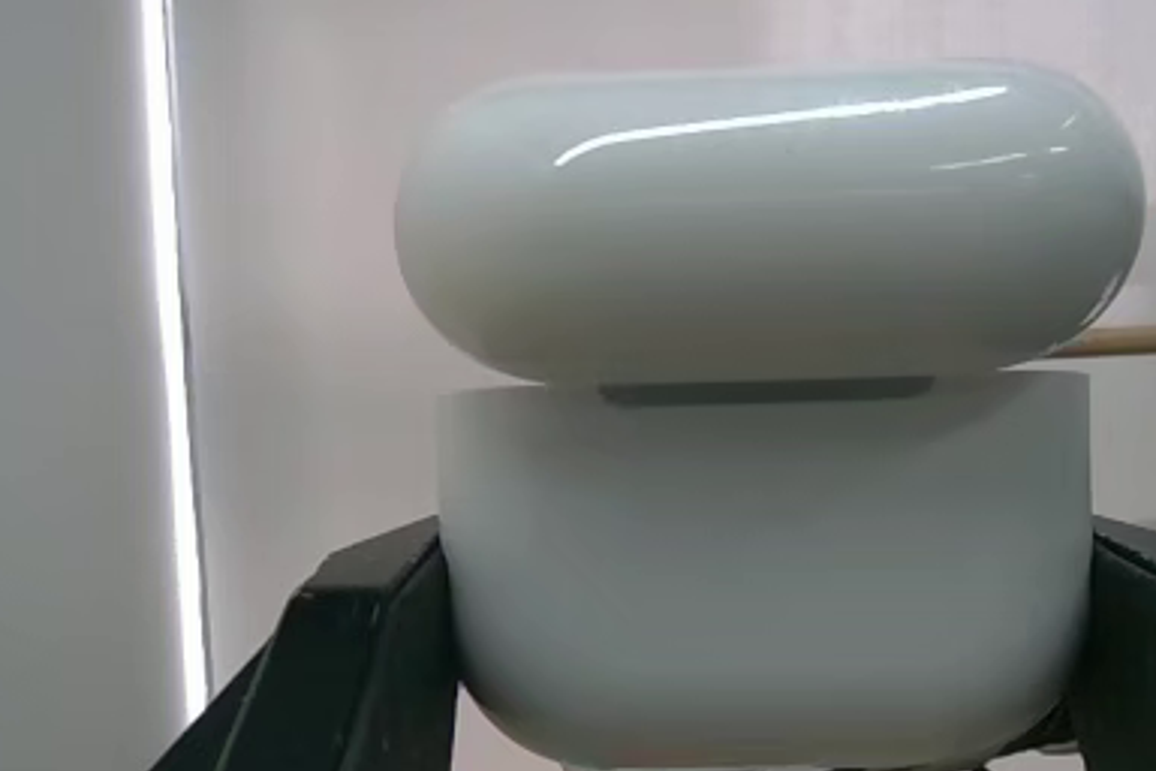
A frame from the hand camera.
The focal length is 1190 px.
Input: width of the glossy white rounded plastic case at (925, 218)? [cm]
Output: Around 2.0cm.
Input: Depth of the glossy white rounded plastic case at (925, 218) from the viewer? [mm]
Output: Around 72mm.
